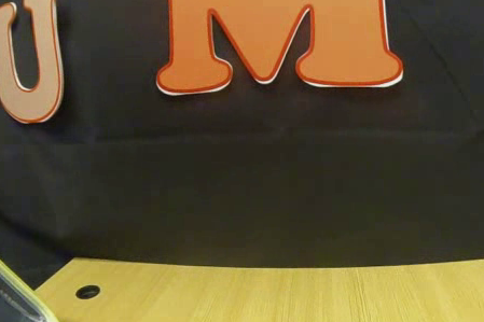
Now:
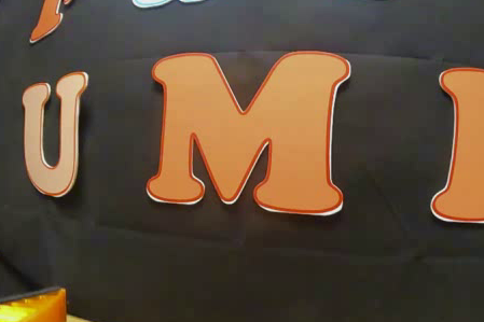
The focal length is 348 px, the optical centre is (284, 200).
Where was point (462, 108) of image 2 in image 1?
out of view
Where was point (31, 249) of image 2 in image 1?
[24, 192]
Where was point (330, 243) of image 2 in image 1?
[389, 121]
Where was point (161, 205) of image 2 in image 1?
[177, 98]
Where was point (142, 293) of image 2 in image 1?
[167, 212]
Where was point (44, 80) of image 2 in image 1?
[7, 0]
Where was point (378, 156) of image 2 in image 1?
[436, 26]
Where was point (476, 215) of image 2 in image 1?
out of view
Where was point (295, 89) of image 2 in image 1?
out of view
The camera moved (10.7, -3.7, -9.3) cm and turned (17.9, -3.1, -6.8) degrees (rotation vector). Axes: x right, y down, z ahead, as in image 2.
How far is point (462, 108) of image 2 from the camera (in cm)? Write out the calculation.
Same point in image 1: out of view, so can't triangulate
Estimated depth ~ 50.4 cm
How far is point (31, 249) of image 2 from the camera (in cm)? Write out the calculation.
Same point in image 1: (24, 192)
Lens distortion: too large to triangulate
Estimated depth ~ 68.9 cm
